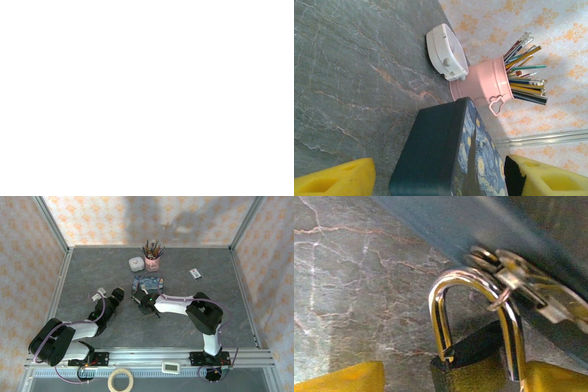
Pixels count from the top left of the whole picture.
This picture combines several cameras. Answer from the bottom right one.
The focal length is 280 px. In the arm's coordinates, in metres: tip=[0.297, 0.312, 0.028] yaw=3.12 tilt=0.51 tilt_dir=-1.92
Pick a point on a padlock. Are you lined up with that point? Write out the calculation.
Padlock: at (474, 389)
Spot straight below the gripper: (456, 374)
Offset right in the picture ≈ 0.003 m
Offset up in the picture ≈ 0.000 m
Picture right, in the arm's axes = (cos(yaw), sin(yaw)) = (cos(3.12), sin(3.12)) = (-1.000, 0.022)
Picture up, in the arm's axes = (-sin(yaw), cos(yaw)) = (-0.022, -1.000)
Move = offset right * picture right + offset up * picture up = 0.003 * (-1.000, 0.022) + 0.000 * (-0.022, -1.000) = (-0.003, 0.000) m
Goal = tip + move = (0.297, 0.312) + (-0.003, 0.000) = (0.294, 0.312) m
Length of the move = sqrt((-0.003)^2 + 0.000^2) = 0.003 m
Lined up (within 0.02 m)? 0.003 < 0.02, so yes
